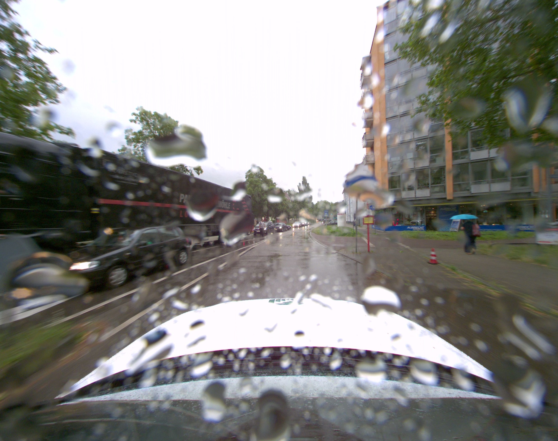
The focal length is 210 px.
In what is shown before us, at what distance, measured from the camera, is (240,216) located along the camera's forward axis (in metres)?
17.5

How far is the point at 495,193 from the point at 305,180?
56.7 feet

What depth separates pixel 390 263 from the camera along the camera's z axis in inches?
288

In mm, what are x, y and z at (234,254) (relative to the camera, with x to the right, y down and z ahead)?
(-2149, 1547, 9296)

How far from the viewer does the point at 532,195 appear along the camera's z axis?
1553cm

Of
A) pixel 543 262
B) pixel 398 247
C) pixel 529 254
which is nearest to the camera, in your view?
pixel 543 262

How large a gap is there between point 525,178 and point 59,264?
83.0 ft

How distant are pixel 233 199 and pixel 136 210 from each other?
8179mm

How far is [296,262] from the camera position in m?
7.59

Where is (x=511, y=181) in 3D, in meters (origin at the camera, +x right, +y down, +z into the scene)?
(17.71, -2.92, 16.20)

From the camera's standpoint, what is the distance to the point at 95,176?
6953 mm

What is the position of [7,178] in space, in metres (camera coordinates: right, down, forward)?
(-7.04, -1.03, 5.34)

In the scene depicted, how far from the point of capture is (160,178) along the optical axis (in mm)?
9493

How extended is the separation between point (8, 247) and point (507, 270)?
12935 mm

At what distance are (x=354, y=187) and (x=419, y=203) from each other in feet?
44.4

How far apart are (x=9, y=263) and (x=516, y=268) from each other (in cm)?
1340

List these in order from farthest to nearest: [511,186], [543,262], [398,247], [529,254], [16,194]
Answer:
[511,186]
[398,247]
[529,254]
[543,262]
[16,194]

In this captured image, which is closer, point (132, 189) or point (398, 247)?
point (132, 189)

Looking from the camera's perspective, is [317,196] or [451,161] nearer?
[317,196]

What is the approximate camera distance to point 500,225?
56.6 feet

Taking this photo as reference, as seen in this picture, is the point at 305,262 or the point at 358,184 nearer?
the point at 305,262

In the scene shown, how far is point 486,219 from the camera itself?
831 inches

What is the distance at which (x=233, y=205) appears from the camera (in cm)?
1621
